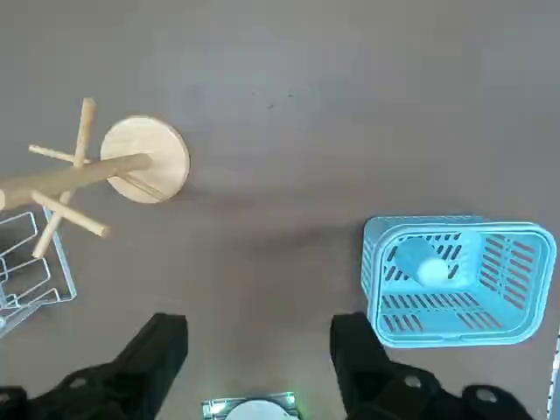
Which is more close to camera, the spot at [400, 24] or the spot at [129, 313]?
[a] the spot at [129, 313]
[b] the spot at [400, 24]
b
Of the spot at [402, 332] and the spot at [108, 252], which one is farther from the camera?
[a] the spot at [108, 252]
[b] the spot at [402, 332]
a
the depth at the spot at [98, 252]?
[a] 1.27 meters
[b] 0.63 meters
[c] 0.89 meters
b
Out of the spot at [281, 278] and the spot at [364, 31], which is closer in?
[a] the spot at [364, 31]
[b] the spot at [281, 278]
a
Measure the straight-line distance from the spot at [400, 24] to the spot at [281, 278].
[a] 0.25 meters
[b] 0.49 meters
b
